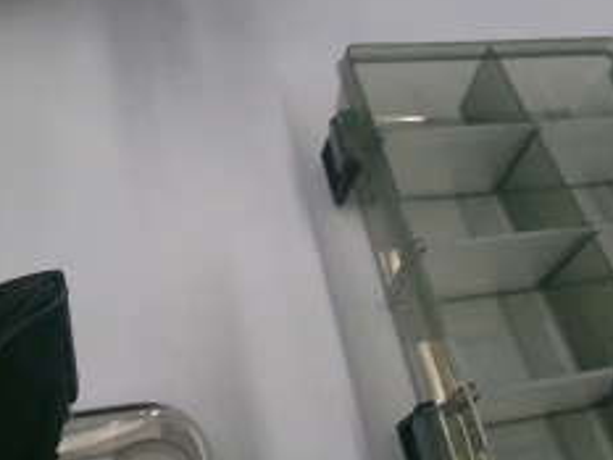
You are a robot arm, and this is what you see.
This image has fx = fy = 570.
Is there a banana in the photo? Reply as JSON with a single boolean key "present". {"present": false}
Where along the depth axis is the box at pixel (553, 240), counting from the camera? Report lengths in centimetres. Close to 19.4 cm.
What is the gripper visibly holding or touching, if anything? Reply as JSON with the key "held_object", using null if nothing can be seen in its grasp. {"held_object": null}
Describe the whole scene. A see-through, greyish plastic organizer with several divided compartments and dark latches sits on a plain pale surface at the right. At the lower left, a dark object reaches in from the edge, next to part of a clear, rounded item. Most of the surface between them is empty.
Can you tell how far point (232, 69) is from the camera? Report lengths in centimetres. 28.0 cm from the camera.
